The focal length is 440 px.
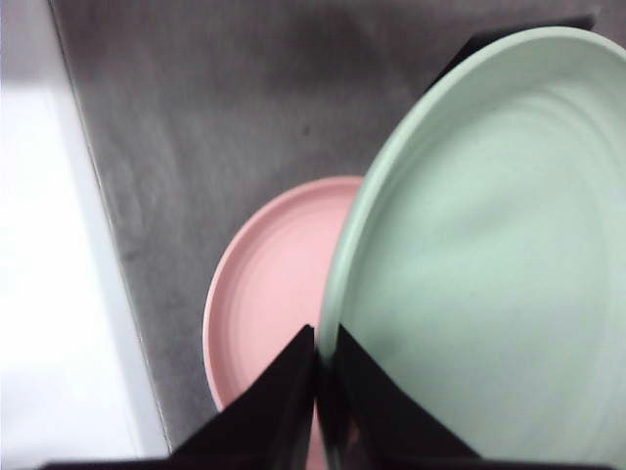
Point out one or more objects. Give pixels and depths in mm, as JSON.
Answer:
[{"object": "pink plate", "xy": [278, 284], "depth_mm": 300}, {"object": "green plate", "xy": [500, 255], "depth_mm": 172}]

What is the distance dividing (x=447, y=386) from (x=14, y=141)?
29.8cm

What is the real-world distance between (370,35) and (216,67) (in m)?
0.136

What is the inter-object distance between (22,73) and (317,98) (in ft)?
0.675

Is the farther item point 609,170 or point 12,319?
point 12,319

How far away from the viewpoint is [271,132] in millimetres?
333

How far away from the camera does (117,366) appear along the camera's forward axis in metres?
0.268

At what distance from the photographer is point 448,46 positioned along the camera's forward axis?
0.399 m

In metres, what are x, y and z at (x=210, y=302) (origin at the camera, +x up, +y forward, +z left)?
(-0.044, 0.282, 0.070)

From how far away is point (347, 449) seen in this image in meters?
0.093

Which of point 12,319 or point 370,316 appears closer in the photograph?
point 370,316

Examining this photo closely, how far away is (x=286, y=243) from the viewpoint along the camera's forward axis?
306mm

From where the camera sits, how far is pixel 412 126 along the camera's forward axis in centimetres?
11.8

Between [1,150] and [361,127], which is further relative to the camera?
[361,127]

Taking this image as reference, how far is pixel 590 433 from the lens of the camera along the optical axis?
197 mm

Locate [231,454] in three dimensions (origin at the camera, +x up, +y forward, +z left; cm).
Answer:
(-3.3, 6.7, 1.4)

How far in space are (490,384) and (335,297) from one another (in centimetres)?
10.0

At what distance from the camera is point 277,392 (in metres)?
0.085
